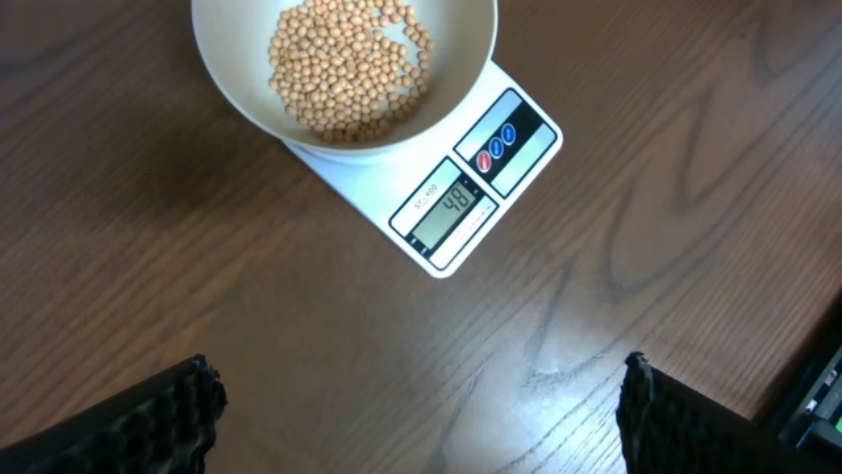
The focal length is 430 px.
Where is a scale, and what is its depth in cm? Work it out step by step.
Pixel: (437, 192)
Edges: (365, 214), (497, 66)
Size in the image = √((497 - 365)² + (214 - 66)²) = 198 px
Actual size ≈ 15.0 cm
Distance = focal length × actual size / size in the image = 430 × 15.0 / 198 = 32.6 cm
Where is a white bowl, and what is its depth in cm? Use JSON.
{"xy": [234, 24], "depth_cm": 25.3}
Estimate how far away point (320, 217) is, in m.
0.325
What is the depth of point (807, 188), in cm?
36.5
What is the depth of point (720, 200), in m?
0.357
